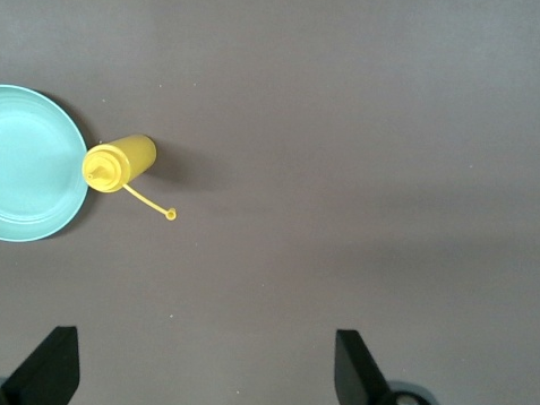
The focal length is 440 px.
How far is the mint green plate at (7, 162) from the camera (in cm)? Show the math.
Physical size ≈ 19.8 cm
Edge pixels: (9, 85), (9, 241)
Apparent size = 241 - 85 = 156 px
Depth = focal length × physical size / apparent size = 440 × 19.8 / 156 = 55.8 cm
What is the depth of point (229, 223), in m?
0.58
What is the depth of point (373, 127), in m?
0.56
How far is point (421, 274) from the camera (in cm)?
59.4
